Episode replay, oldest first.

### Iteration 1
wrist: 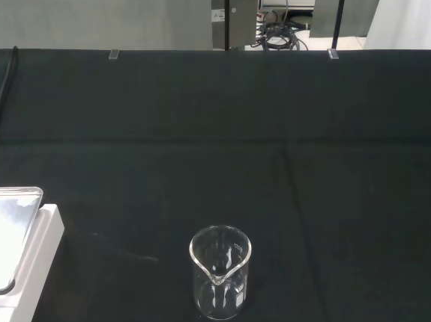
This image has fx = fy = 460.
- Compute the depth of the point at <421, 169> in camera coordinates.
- 74.7 cm from the camera.

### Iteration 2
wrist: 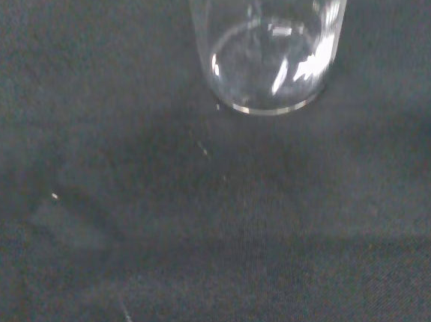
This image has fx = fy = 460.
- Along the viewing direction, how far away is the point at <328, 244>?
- Around 18.2 cm.
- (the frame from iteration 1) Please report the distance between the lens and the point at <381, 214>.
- Somewhere near 67.1 cm.
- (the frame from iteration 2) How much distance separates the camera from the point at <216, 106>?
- Around 21.7 cm.
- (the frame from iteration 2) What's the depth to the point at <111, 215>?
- It's about 19.6 cm away.
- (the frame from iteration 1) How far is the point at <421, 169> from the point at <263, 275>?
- Looks like 34.3 cm.
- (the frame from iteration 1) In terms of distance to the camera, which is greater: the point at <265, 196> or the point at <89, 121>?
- The point at <89, 121>.
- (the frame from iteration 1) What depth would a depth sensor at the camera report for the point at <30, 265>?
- The point at <30, 265> sits about 54.6 cm away.
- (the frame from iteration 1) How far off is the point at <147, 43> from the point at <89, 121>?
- Roughly 68.5 cm in a straight line.
